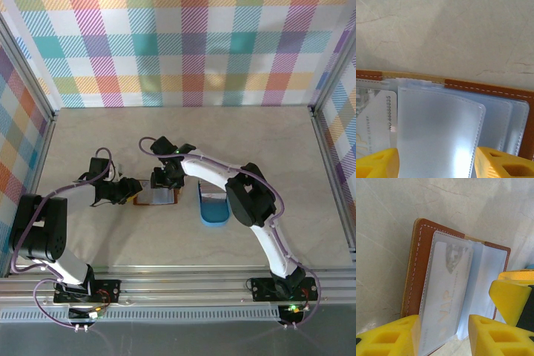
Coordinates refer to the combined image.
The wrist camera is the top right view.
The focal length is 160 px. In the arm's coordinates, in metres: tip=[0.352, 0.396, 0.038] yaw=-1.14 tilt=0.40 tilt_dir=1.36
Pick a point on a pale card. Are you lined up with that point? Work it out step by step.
Pale card: pixel (361, 115)
Spot straight below the gripper: (444, 142)
Offset right in the image ≈ -0.057 m
Offset up in the image ≈ 0.016 m
Image right, in the arm's axes = (cos(yaw), sin(yaw)) = (cos(-1.14), sin(-1.14)) = (0.418, -0.909)
Image up, in the arm's axes = (-sin(yaw), cos(yaw)) = (0.909, 0.418)
Move = offset right · image right + offset up · image up = -0.057 · (0.418, -0.909) + 0.016 · (0.909, 0.418) = (-0.009, 0.059) m
Target = tip + move = (0.352, 0.396) + (-0.009, 0.059) = (0.343, 0.455) m
Distance to move = √((-0.009)² + 0.059²) = 0.060 m
Lined up (within 0.02 m)? 0.060 ≥ 0.02, so no
